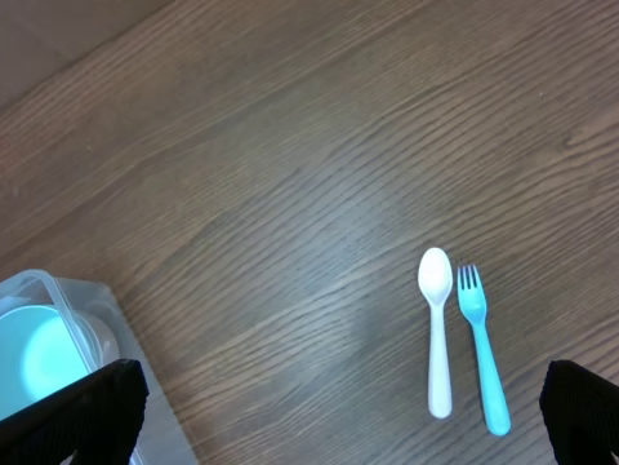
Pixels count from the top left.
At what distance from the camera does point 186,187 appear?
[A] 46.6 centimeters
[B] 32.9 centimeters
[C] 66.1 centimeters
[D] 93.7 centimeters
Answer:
A
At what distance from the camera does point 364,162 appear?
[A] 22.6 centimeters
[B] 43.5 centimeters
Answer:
B
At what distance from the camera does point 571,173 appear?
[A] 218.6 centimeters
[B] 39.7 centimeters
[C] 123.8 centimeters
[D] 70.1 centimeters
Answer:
B
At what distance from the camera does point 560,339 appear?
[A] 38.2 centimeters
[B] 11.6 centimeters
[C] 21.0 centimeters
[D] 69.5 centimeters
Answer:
A
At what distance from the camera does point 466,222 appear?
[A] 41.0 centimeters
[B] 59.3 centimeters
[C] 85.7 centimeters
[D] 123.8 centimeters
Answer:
A
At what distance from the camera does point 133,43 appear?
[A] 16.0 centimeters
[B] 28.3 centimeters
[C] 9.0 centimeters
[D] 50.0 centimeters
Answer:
D
